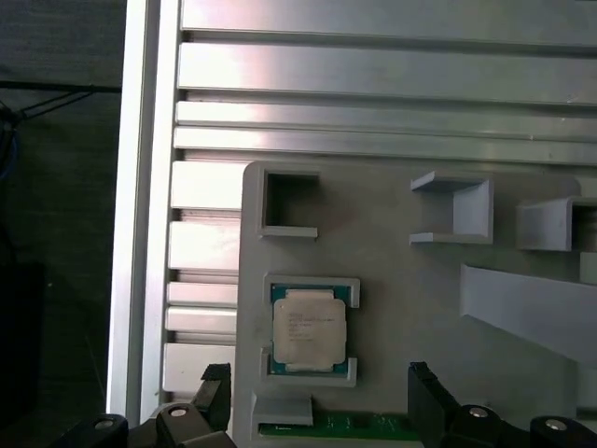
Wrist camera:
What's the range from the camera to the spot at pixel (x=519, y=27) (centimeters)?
~24.6 cm
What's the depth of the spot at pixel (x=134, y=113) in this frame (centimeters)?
~24.4 cm
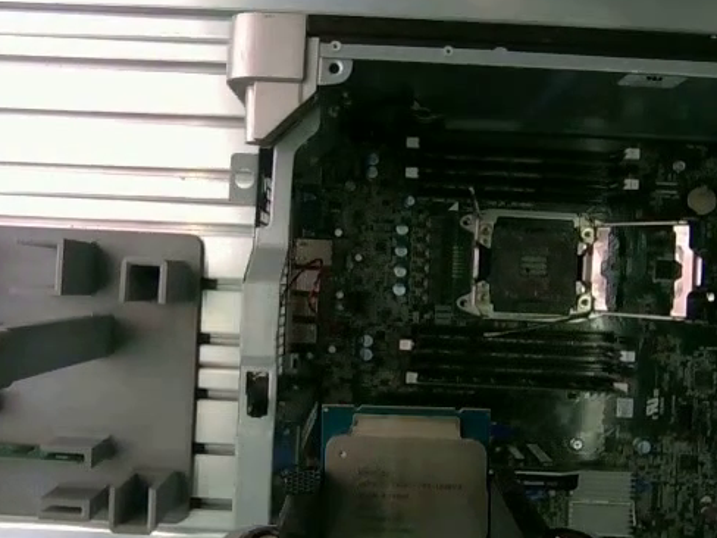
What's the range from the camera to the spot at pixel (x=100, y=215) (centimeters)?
~43.2 cm
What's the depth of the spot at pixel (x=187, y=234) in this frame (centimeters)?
~42.5 cm
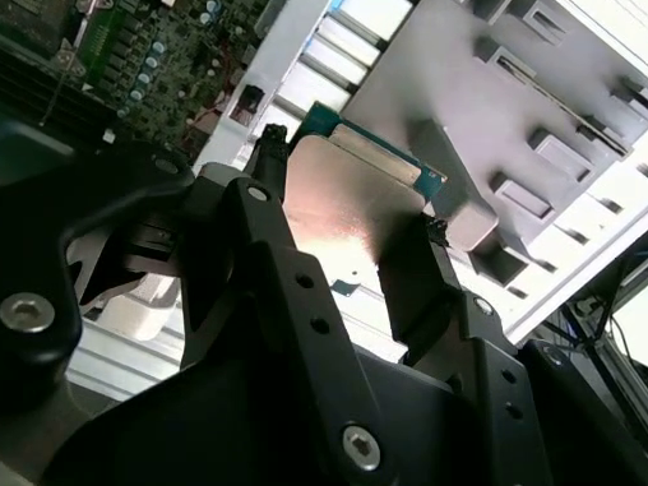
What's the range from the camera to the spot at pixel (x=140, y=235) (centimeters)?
~10.0 cm
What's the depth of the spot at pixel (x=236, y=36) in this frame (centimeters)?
~35.4 cm
